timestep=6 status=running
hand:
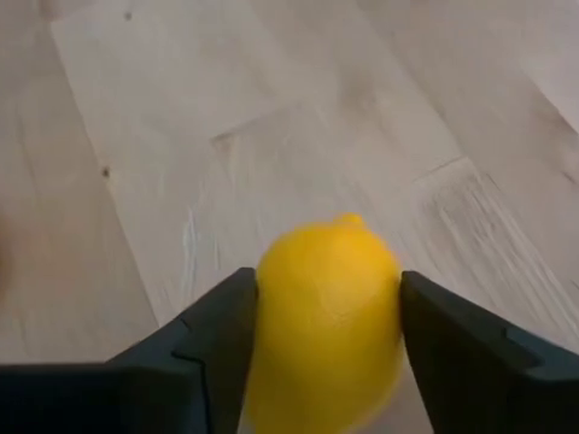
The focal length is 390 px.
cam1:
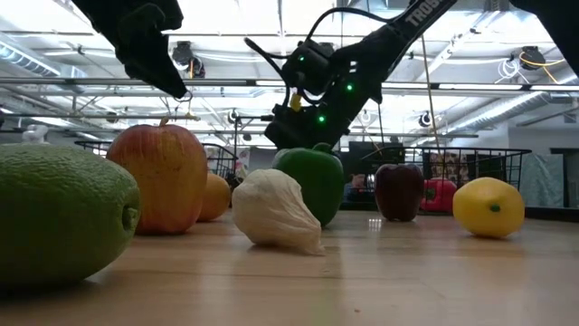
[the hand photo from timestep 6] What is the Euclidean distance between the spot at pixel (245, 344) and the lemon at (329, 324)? It's about 2.1 cm.
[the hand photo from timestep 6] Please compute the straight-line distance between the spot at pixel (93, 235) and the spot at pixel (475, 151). Best guess: 15.1 cm.
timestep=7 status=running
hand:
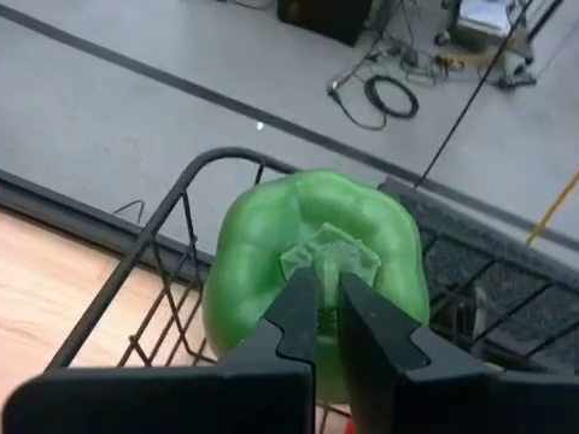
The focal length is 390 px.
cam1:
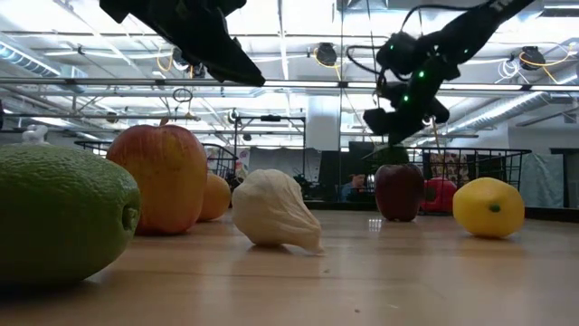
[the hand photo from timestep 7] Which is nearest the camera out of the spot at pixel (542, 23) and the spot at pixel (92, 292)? Going with the spot at pixel (92, 292).
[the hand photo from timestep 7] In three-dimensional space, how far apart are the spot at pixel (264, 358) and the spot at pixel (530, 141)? approx 241.3 cm
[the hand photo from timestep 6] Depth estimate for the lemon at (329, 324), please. Estimated at 9.4 cm.
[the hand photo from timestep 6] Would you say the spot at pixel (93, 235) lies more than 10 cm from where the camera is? Yep
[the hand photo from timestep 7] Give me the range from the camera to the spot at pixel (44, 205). Maybe 24.8 cm.
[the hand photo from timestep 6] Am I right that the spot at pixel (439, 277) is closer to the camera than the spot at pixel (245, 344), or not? Nope
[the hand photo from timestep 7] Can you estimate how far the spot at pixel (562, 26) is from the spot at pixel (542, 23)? ~103.8 cm
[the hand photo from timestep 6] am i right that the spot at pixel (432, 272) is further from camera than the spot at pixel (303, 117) Nope
